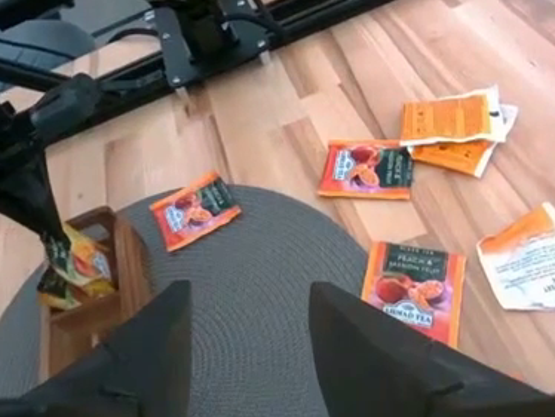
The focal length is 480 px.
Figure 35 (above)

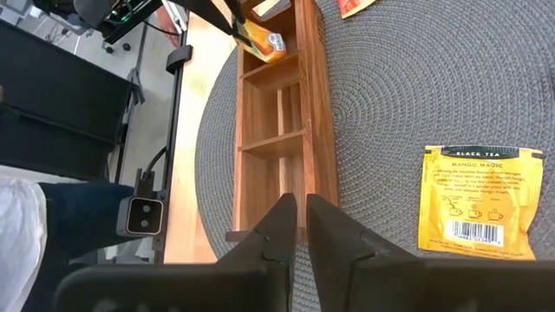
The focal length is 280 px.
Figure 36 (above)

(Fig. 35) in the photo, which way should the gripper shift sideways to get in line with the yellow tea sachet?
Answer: Right
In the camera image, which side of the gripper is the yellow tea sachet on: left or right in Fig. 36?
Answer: Right
